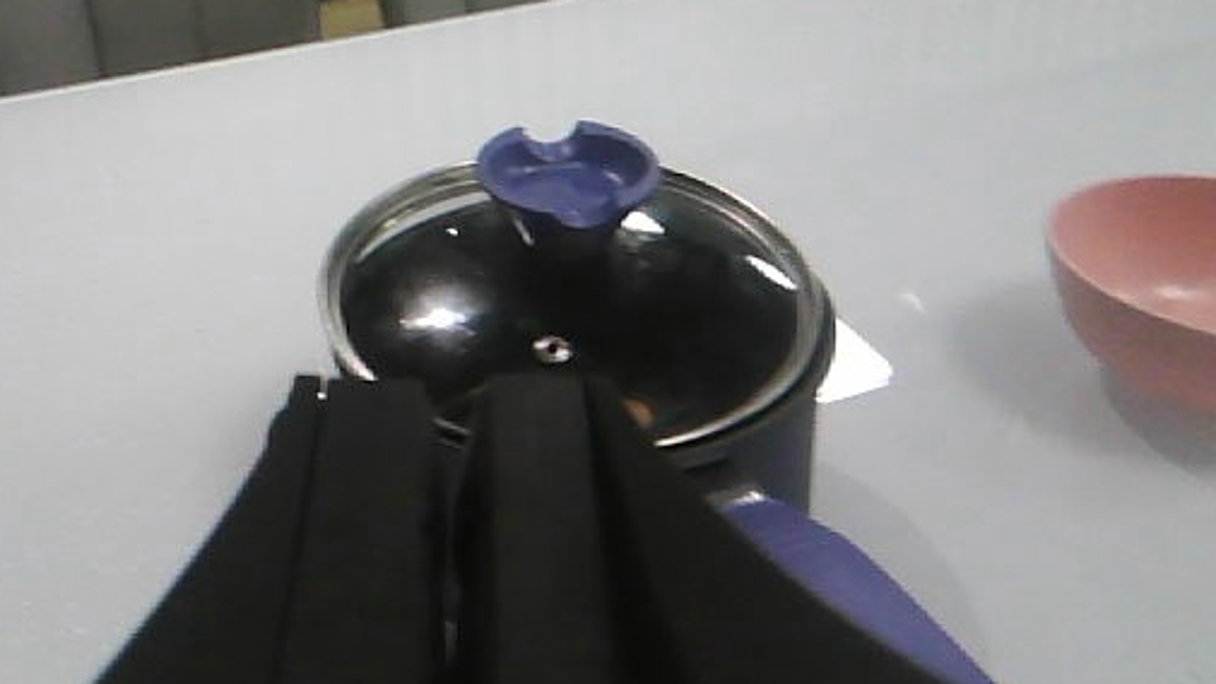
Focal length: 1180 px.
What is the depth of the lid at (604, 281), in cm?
40.4
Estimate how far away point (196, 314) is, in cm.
58.1
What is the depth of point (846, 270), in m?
0.576
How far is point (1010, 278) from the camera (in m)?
0.560
